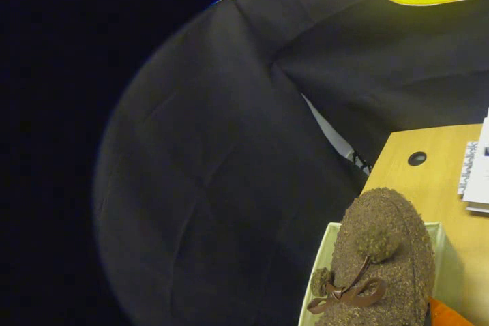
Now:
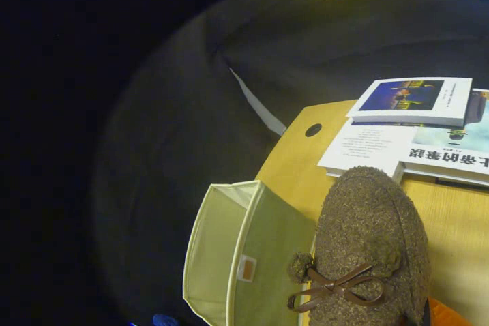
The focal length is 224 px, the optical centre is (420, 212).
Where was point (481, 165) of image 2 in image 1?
out of view
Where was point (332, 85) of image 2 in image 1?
[426, 109]
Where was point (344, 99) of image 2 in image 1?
[443, 125]
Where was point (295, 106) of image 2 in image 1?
[381, 130]
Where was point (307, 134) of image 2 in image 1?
[410, 162]
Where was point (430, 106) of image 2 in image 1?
out of view
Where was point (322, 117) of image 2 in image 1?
[423, 144]
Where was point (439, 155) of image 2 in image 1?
out of view
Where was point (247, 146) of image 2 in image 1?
[322, 176]
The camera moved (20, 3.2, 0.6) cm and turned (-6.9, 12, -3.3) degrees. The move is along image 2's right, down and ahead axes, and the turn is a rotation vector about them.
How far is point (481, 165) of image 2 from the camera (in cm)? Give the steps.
Same point in image 1: out of view, so can't triangulate
Estimated depth ~ 32.6 cm
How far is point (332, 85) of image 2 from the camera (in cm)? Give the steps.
Same point in image 1: (426, 109)
Lens distortion: too large to triangulate
Estimated depth ~ 58.6 cm
